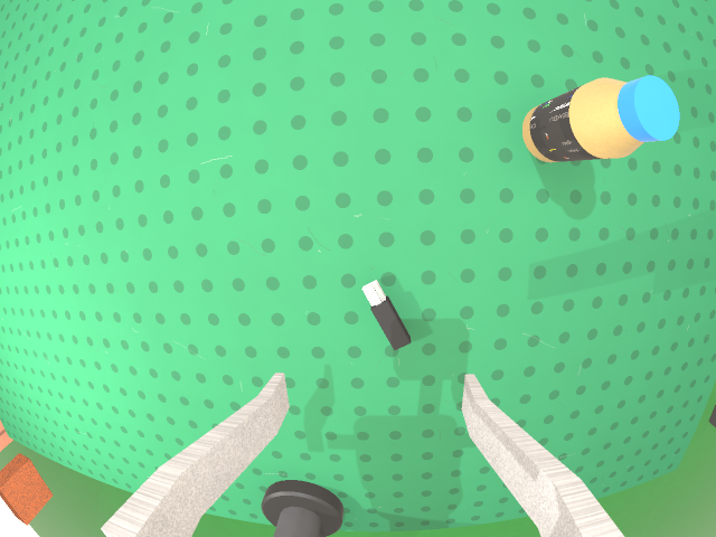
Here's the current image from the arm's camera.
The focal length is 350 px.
- The plug at [386, 316] vs the bottle at [602, 120]: is the first one farther from the camera?
Options: Yes | No
- Yes
- Please estimate how far the plug at [386, 316] lies from the bottle at [602, 120].
Options: 5.4 centimetres | 10.1 centimetres | 2.9 centimetres | 18.7 centimetres
- 18.7 centimetres
- Say which is nearer to the lens: point [210, 184] or point [119, 369].
Options: point [210, 184] | point [119, 369]
- point [210, 184]
- What is the depth value of point [365, 535]?
Options: 120.7 centimetres | 230.5 centimetres
- 120.7 centimetres
- Let me check the distance from point [680, 6] to point [210, 184].
Options: 4.9 centimetres | 10.4 centimetres | 47.1 centimetres | 22.2 centimetres
- 47.1 centimetres
- Range to point [663, 204]?
Options: 21.8 centimetres | 13.2 centimetres | 36.0 centimetres | 8.0 centimetres
- 21.8 centimetres
- Which is more close to camera, point [678, 385] or point [680, 6]?
Options: point [680, 6] | point [678, 385]
- point [680, 6]
